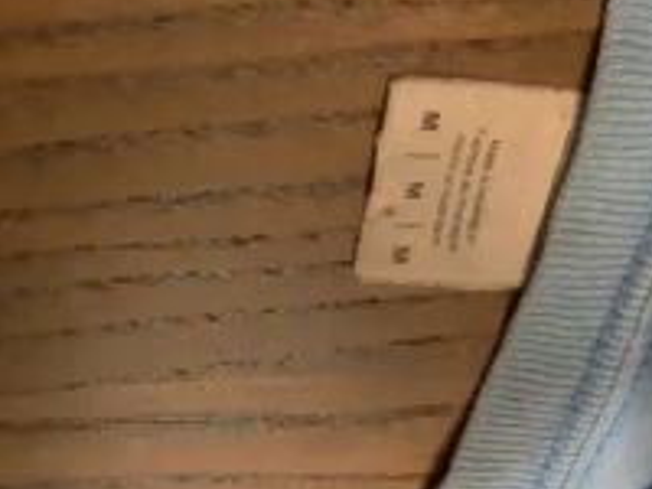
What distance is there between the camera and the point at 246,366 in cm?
13.6

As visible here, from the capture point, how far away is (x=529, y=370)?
0.143 meters

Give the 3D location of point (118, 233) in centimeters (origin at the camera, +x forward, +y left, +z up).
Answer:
(12.4, 2.3, 0.1)

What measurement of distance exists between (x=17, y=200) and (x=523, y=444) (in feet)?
0.249

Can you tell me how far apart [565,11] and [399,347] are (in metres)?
0.048

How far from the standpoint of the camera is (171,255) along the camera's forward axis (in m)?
0.127

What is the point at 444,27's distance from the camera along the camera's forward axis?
0.119 metres

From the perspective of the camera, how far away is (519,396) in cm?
14.5

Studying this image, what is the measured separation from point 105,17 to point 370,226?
3.8 cm

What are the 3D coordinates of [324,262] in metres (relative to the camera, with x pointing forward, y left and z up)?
(0.130, 0.000, -0.002)

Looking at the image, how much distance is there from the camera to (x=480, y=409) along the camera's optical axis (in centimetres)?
14.6

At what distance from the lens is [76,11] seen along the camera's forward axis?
0.111 metres

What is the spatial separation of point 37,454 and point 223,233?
0.125ft

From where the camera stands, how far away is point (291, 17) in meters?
0.115

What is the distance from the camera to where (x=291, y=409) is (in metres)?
0.141

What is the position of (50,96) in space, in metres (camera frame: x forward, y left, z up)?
(0.115, 0.028, 0.015)

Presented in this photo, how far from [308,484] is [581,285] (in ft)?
0.153
